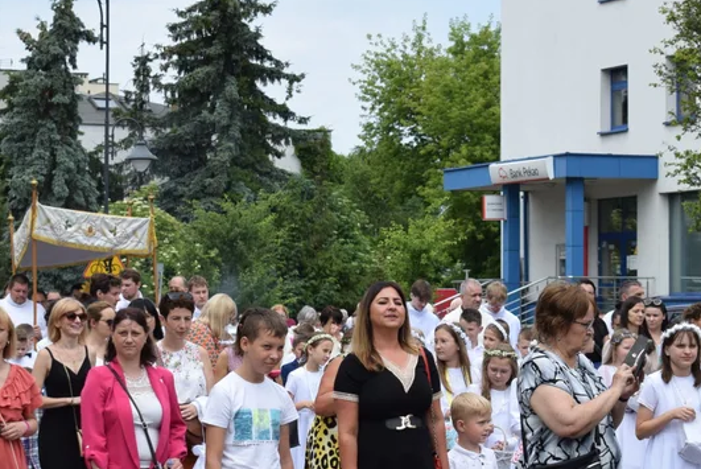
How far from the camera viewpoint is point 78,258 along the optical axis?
86.3 ft

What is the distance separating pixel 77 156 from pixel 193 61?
6.38 meters

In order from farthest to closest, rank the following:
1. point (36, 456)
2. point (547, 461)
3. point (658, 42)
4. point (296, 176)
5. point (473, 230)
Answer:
point (473, 230), point (296, 176), point (658, 42), point (36, 456), point (547, 461)

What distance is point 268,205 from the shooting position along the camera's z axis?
37.0 m

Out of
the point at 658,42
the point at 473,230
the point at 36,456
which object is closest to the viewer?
the point at 36,456

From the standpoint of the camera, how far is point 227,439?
8.00 m

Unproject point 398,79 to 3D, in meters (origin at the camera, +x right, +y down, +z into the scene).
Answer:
(1.93, -6.29, 71.29)

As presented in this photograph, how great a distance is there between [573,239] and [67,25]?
24088 mm

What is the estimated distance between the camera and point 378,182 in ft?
237

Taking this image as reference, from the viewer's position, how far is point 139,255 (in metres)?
26.5

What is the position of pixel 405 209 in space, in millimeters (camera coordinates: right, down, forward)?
(2256, -1018, 71095)

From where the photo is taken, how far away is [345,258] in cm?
3987

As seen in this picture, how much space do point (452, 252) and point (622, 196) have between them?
1831 cm

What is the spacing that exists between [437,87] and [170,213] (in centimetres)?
1341

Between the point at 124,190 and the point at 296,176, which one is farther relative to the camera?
the point at 124,190

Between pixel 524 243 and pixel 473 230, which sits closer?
pixel 524 243

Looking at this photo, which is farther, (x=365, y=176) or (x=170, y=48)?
(x=365, y=176)

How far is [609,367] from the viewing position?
1289 cm

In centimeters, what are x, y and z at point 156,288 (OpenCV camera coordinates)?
(-270, 75, 2414)

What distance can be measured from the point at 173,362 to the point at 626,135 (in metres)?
36.6

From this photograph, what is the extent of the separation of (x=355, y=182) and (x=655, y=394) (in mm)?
62741

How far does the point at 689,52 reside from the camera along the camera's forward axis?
2938cm

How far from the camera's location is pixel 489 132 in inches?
2687
